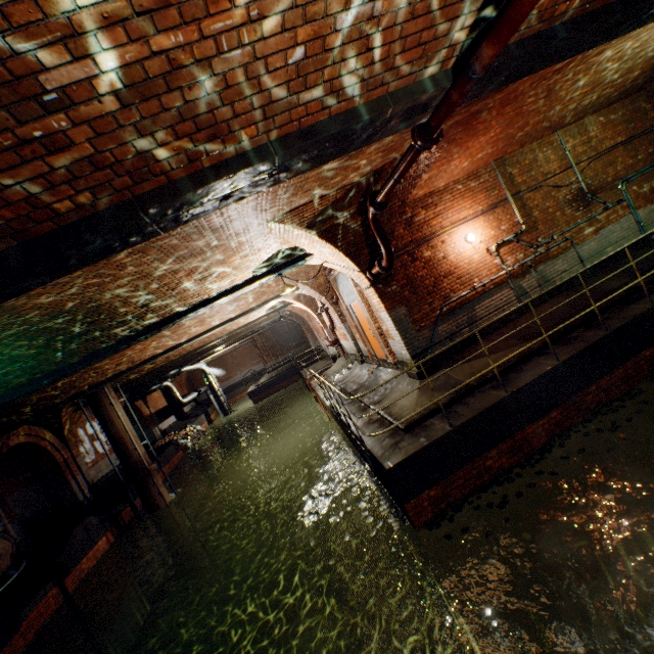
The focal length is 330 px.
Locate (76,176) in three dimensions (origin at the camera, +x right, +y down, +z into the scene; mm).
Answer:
(-1806, -1085, 2354)

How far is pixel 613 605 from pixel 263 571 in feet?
39.2

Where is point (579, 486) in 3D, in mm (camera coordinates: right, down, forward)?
(4822, 3049, 6234)

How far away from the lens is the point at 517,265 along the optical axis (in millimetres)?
8656

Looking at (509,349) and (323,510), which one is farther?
(323,510)

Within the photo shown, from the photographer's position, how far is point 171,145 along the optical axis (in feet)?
8.23

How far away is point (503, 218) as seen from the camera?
8773 millimetres

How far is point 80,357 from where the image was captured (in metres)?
7.06

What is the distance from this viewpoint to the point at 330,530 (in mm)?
13422

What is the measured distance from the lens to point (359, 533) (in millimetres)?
12023

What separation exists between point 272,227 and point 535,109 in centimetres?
649

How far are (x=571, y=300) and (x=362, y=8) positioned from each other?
871 cm

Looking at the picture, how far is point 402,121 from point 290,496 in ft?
63.6

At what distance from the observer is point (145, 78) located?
202cm

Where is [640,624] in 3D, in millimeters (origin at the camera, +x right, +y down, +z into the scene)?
(5537, 5266, 5781)

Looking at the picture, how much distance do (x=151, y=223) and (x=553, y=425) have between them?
23.9 ft

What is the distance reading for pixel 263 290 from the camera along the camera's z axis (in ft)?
38.4

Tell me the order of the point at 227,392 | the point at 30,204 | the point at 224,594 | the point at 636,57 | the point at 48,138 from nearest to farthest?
the point at 48,138
the point at 30,204
the point at 636,57
the point at 224,594
the point at 227,392

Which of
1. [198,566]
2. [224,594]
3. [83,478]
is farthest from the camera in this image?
[83,478]

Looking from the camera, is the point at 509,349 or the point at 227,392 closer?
the point at 509,349

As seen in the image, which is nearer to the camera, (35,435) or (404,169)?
(404,169)

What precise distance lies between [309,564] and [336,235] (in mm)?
12194

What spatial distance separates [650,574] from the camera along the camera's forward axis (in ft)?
20.2
